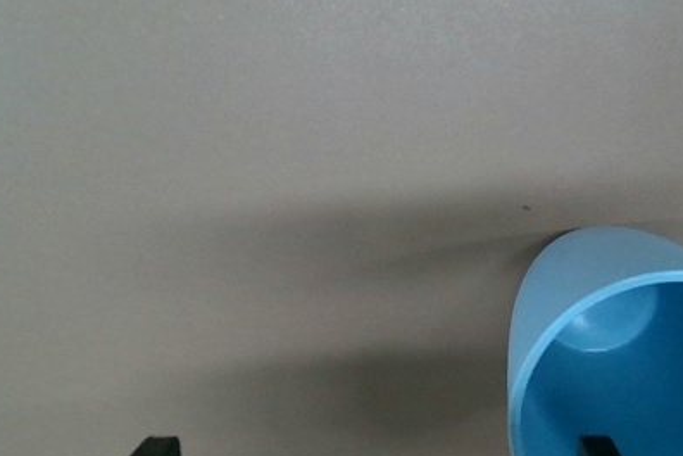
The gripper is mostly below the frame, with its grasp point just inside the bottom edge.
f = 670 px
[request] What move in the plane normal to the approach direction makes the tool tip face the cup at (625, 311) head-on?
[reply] Go 86 millimeters right and 12 millimeters up.
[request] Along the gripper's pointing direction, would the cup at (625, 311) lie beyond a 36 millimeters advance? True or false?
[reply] True.
